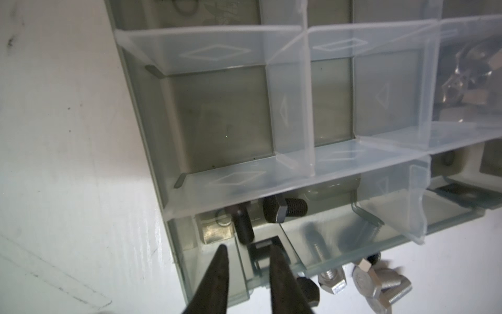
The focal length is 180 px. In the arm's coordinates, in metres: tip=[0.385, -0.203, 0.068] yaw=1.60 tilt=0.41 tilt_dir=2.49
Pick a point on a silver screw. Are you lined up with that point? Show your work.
Silver screw: pixel (380, 304)
Where the gripper would land: (238, 222)
Error right in the image ≈ 0.145 m
Error up in the image ≈ -0.102 m
Image right, in the arm's axes = (cos(yaw), sin(yaw)) = (cos(1.60), sin(1.60)) = (-0.029, 1.000)
Image up, in the arm's axes = (-sin(yaw), cos(yaw)) = (-1.000, -0.029)
Move = error right * image right + error up * image up = 0.145 * (-0.029, 1.000) + (-0.102) * (-1.000, -0.029) = (0.098, 0.148) m
Target = tip + move = (0.385, -0.203) + (0.098, 0.148) = (0.483, -0.055) m
Length of the move = sqrt(0.098^2 + 0.148^2) = 0.178 m
Lined up (within 0.02 m)? 0.178 >= 0.02, so no
